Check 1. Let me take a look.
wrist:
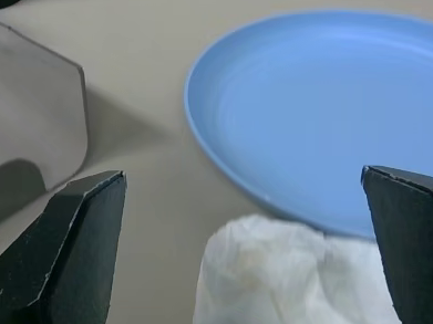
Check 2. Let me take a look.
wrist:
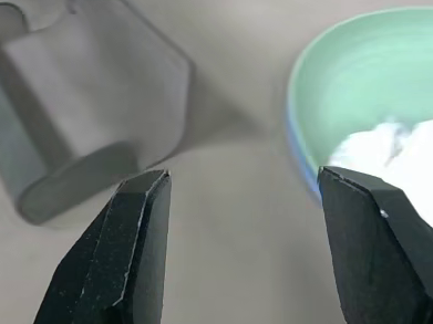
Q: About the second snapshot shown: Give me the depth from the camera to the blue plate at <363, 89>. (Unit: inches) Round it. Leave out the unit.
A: 9
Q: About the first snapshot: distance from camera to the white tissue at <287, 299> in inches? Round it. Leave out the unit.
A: 5
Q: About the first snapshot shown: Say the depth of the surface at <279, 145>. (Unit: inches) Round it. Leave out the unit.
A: 9
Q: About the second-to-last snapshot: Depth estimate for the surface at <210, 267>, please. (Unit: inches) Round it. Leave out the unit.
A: 6
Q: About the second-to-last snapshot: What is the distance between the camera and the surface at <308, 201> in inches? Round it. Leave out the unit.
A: 7
